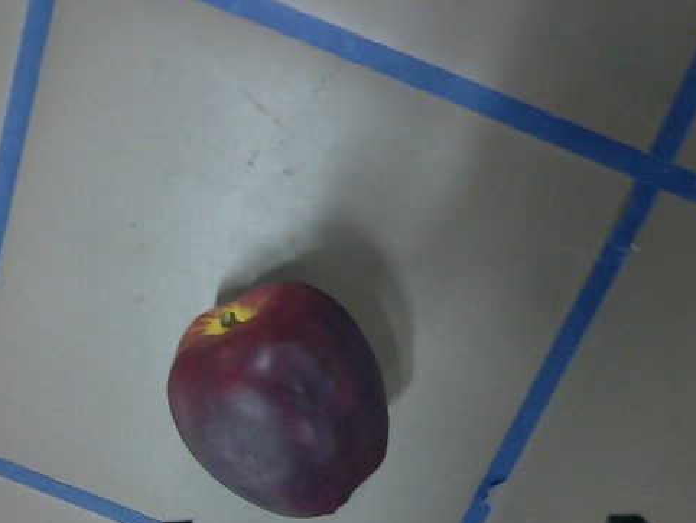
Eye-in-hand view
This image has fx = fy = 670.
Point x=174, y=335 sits 28.6 centimeters from the camera.
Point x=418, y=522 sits 30.2 centimeters from the camera.
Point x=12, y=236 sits 28.0 centimeters from the camera.
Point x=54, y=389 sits 29.7 centimeters from the camera.
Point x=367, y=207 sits 26.6 centimeters from the camera.
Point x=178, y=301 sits 28.2 centimeters from the camera.
